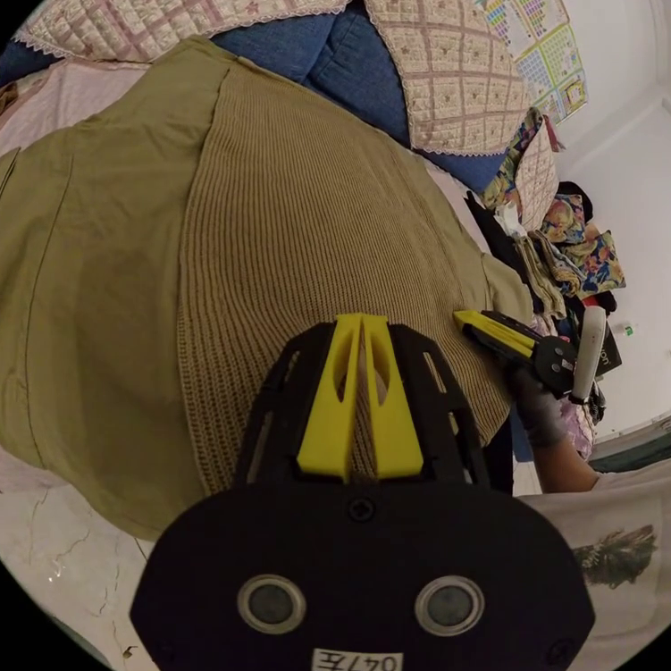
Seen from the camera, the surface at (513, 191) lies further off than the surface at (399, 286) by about 93.2 cm.
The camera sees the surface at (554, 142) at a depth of 123.3 cm.
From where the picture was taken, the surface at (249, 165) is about 34.7 cm away.
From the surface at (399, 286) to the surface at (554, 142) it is 249.2 cm.
